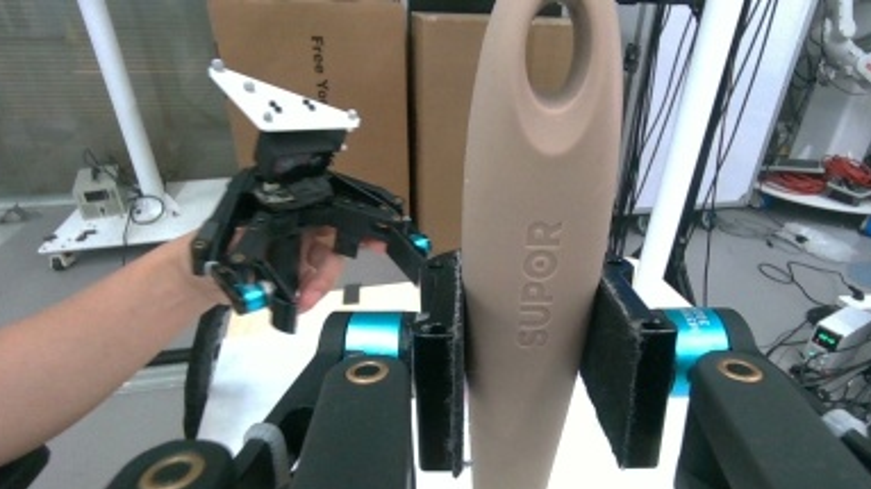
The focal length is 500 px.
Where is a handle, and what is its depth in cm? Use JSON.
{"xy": [542, 135], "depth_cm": 7.5}
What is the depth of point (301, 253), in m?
0.366
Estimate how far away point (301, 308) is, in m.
0.350
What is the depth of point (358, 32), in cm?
164.0
